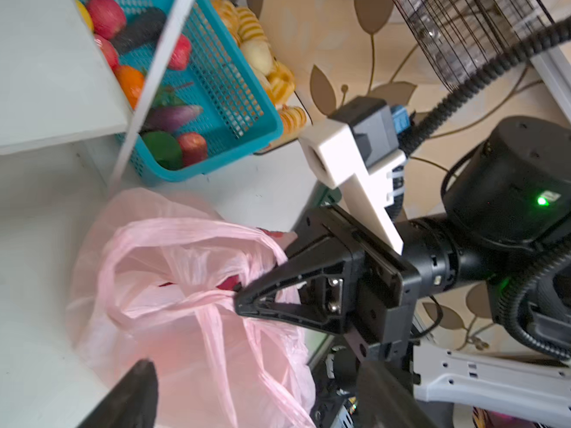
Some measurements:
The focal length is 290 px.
<question>Horizontal alignment with the pink bag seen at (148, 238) requires moving which way, left or right?</question>
<answer>left</answer>
<question>Calculate the tool-frame translation, excluding approach, that aligns the gripper with the orange toy fruit seen at (130, 77). Report lengths in cm. Digits only. Positive means left and up.</question>
<answer>(+17.4, +6.3)</answer>
<question>The pink bag — how far ahead of the fingertips along the approach axis, in cm? Digits only.</question>
<answer>9.7</answer>
<question>Robot, how far forward along the gripper's axis is the orange toy fruit seen at (130, 77) from your fingertips, in cm? Digits only.</question>
<answer>38.4</answer>
